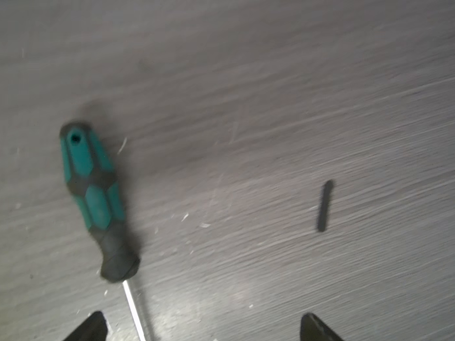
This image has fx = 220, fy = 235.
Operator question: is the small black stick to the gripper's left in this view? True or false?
False.
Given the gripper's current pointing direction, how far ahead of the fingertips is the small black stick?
Around 4in forward.
